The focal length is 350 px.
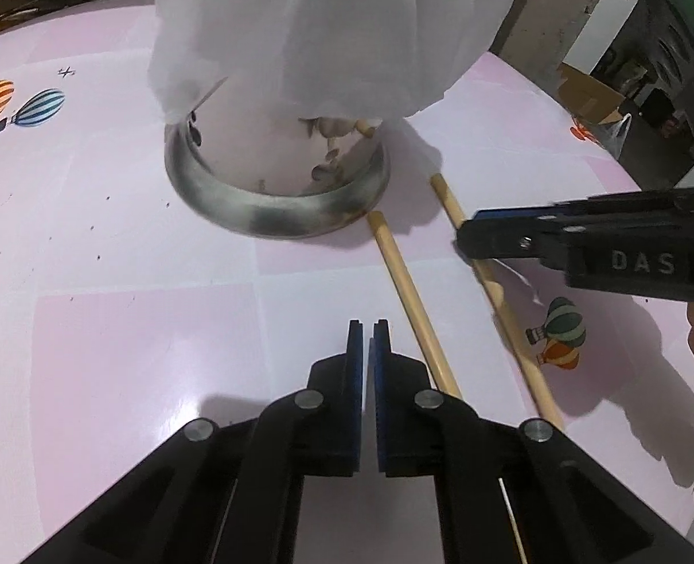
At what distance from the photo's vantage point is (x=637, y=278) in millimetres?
73

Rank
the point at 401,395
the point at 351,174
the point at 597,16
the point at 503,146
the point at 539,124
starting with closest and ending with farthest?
the point at 401,395
the point at 351,174
the point at 503,146
the point at 539,124
the point at 597,16

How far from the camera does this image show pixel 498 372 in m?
0.143

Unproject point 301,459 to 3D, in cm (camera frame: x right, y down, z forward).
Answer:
(-1.0, 3.9, 7.0)

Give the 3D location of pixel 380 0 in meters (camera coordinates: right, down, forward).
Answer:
(0.007, -0.067, 0.064)

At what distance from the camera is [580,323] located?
0.169 metres

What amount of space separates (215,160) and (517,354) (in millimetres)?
159

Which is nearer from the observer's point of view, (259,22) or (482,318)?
(259,22)

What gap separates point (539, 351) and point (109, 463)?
0.189 m

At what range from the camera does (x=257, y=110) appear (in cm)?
10.2

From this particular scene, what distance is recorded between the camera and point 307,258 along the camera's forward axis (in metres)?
0.148

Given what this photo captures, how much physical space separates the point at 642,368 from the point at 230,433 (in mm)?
236

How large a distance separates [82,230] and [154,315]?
57 millimetres

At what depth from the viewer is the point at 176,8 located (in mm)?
64

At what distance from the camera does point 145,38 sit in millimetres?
193

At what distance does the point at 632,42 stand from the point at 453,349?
487.2 cm

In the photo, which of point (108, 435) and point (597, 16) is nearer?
point (108, 435)

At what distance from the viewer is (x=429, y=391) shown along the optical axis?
8.4 cm

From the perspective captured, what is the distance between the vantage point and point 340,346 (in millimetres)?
133

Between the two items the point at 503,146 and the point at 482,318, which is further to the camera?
the point at 503,146

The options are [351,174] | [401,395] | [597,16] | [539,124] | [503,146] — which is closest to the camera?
[401,395]

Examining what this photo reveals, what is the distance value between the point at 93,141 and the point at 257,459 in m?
0.183

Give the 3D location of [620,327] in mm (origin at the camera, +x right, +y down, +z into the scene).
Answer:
(175, 35, 176)
